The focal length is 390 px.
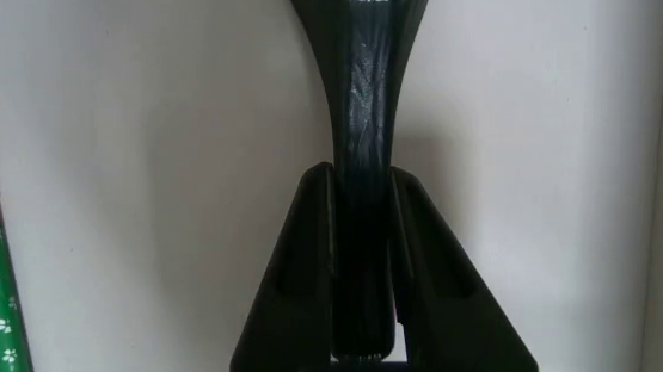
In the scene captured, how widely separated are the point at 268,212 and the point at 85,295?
0.239 feet

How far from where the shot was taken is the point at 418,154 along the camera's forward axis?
141mm

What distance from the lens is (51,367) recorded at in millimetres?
140

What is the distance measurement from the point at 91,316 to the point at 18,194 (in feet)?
0.17

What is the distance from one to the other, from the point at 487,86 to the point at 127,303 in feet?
0.50

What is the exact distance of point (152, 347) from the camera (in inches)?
5.63

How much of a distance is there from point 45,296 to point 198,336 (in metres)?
0.06

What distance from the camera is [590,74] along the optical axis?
0.457 feet

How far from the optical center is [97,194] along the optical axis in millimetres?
141

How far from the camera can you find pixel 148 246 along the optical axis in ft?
0.47

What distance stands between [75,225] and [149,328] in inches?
1.82

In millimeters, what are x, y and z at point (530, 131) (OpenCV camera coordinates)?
(73, -20, 142)

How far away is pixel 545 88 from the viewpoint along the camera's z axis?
13.9 cm

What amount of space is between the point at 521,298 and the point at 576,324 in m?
0.03

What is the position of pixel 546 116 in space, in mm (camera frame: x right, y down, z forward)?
(78, -25, 141)

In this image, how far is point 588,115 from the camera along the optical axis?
0.466ft

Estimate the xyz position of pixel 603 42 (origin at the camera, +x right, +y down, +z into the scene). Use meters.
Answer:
(0.096, -0.051, 0.137)

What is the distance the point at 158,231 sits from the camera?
0.14 meters
